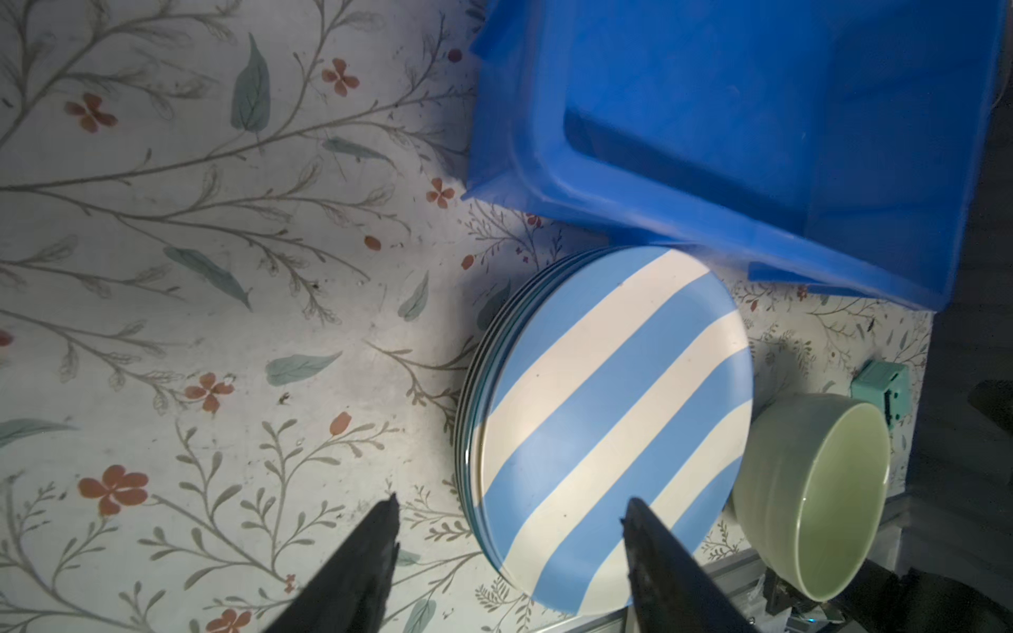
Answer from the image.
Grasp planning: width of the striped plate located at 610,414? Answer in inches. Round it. 8 in
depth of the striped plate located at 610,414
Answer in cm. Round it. 21 cm
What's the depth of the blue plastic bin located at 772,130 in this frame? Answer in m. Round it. 0.29 m
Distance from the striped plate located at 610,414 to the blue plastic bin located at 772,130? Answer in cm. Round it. 27 cm
